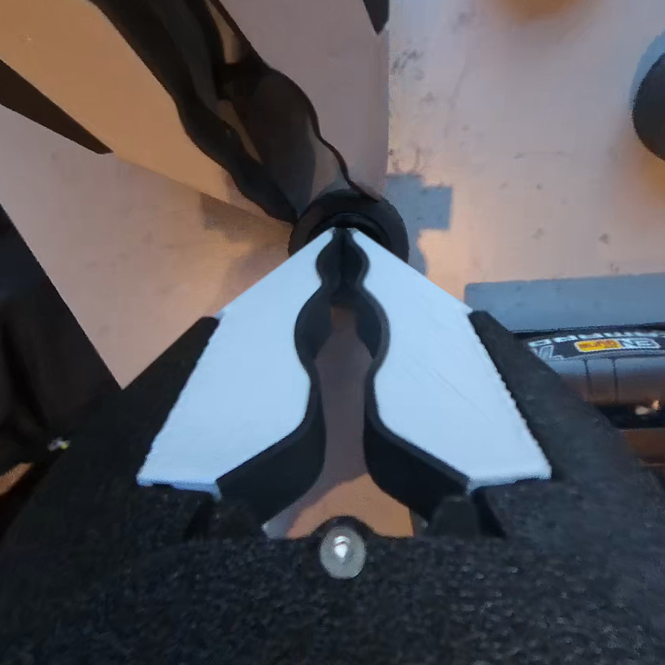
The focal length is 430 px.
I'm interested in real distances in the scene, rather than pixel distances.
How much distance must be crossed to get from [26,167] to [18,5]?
0.106m

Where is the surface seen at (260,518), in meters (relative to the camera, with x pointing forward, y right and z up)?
(0.078, -0.012, -0.030)

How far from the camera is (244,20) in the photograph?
0.252ft

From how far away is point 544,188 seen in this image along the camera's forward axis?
148mm

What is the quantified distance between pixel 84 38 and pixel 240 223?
3.45 inches

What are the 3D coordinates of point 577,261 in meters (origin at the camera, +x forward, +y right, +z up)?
(0.159, 0.094, 0.028)

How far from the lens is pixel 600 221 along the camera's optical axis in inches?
5.97

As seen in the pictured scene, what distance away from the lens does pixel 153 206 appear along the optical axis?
163 millimetres

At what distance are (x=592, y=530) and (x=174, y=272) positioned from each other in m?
0.160

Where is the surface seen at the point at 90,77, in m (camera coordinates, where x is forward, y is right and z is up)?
(0.086, -0.051, 0.054)

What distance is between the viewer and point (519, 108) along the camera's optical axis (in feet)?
0.449

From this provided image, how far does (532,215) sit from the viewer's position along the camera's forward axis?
0.153 metres

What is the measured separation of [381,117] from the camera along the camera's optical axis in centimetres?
10.5

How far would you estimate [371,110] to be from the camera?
10.0cm

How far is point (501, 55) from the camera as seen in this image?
0.130 meters

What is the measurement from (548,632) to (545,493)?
2.0 centimetres
